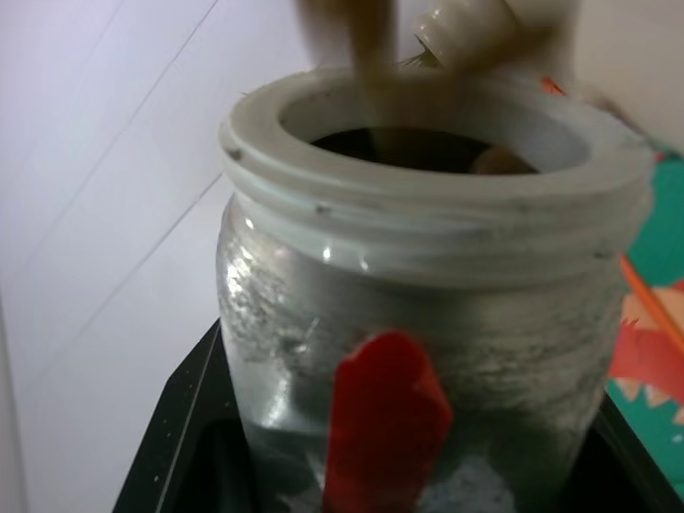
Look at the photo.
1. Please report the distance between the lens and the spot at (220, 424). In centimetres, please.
About 6.0 centimetres.
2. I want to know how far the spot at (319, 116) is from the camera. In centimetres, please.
7.0 centimetres from the camera.
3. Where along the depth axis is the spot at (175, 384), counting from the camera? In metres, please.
It's 0.066 metres away.
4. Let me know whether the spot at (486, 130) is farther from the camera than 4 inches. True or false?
False
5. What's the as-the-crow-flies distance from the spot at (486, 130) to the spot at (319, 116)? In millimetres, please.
About 28 millimetres, straight-line.
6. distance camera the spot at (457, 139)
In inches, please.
2.8 inches or so.
